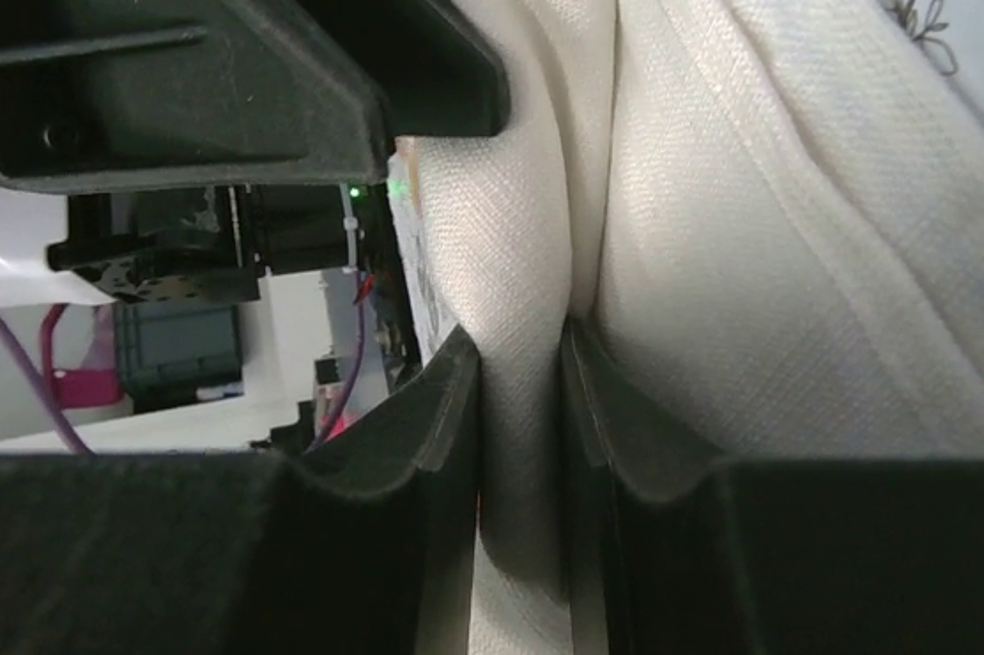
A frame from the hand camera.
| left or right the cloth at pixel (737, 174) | Right |
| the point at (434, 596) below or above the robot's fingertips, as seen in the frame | Below |
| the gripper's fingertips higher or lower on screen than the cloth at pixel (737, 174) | Lower |
